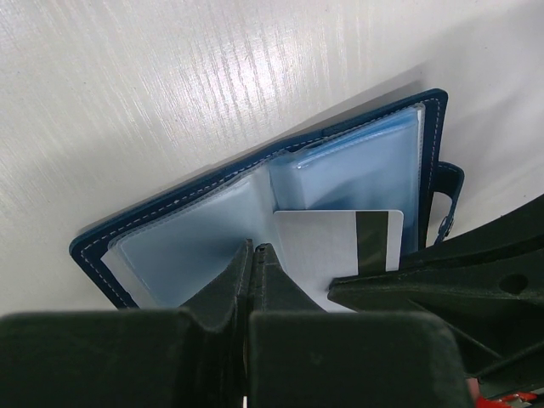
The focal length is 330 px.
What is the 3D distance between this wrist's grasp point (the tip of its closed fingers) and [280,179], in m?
0.034

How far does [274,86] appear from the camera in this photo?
119mm

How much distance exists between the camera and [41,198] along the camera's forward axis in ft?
0.336

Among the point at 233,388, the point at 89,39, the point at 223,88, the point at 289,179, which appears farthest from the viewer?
the point at 289,179

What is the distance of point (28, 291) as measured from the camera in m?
0.116

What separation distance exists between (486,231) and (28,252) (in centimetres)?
17.9

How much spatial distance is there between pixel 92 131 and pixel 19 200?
3.0cm

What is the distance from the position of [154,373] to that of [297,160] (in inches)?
4.22

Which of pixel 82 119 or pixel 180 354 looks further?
pixel 82 119

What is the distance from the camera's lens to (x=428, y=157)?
6.15 inches

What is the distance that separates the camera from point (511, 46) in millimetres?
165

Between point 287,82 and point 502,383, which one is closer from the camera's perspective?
point 287,82

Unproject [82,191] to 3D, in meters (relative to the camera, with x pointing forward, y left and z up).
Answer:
(0.107, 0.062, 0.005)

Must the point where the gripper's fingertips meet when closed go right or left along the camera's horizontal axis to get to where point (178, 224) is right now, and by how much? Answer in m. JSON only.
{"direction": "left", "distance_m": 0.030}

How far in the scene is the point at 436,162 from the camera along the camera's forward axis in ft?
0.519

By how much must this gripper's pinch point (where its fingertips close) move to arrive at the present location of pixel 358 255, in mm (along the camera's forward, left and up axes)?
(11, -47, -4)

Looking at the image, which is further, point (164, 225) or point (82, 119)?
point (164, 225)

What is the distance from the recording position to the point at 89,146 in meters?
0.101

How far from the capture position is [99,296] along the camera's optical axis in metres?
0.132

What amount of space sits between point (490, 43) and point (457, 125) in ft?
0.131

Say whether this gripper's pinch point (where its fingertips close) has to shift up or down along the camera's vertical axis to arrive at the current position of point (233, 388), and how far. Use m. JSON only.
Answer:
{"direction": "down", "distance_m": 0.018}

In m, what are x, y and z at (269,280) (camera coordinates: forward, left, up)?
(0.099, 0.001, -0.021)

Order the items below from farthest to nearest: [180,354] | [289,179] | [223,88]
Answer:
[289,179] > [223,88] > [180,354]

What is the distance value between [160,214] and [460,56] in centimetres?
15.1

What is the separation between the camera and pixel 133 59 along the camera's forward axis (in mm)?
95

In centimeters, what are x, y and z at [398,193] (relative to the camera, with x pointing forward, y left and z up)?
(15.6, -5.8, 0.7)
